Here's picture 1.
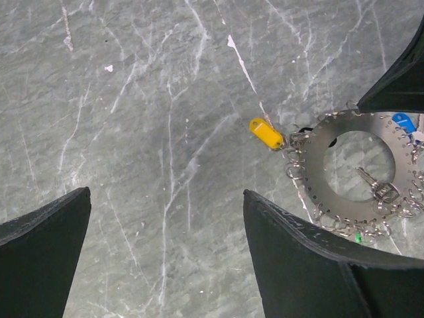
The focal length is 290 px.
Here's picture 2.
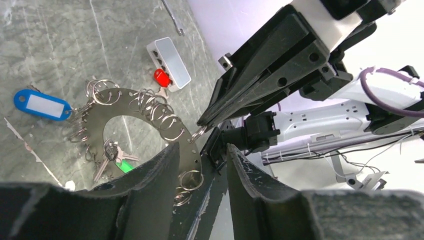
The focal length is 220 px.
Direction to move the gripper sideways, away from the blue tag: right.
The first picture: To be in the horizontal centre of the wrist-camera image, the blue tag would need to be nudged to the left.
